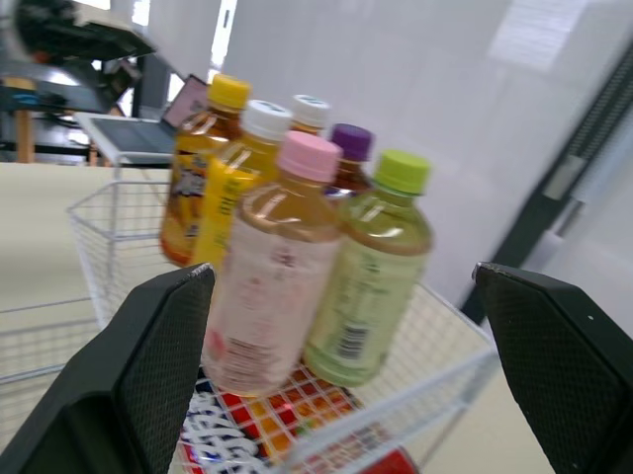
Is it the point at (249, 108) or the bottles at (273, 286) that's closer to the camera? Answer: the bottles at (273, 286)
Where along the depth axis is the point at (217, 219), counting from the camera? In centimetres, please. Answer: about 26.6 centimetres
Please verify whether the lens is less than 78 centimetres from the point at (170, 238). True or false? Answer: true
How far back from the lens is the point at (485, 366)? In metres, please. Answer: about 0.283 metres
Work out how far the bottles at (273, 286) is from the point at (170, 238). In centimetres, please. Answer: about 15.6 centimetres
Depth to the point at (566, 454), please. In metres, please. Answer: about 0.069 metres
